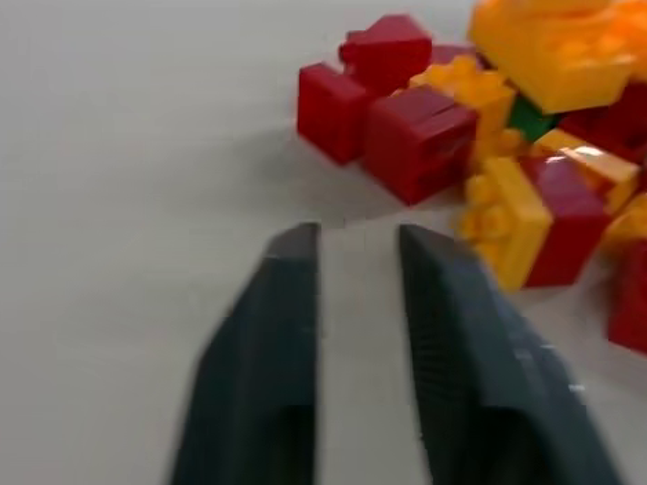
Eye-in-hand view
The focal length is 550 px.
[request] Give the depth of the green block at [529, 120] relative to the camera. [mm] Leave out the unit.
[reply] 215
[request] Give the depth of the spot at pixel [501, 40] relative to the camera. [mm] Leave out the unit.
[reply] 212
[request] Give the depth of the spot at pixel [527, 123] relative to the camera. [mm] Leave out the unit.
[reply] 215
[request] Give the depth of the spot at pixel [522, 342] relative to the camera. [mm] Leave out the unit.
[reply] 66
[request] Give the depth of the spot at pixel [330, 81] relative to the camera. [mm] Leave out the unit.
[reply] 213
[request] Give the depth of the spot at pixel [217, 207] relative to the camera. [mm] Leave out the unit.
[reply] 204
